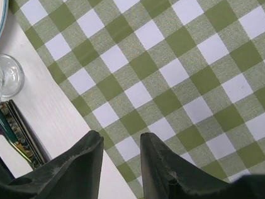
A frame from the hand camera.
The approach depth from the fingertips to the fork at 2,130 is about 0.103 meters.
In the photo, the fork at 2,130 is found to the left of the gripper.
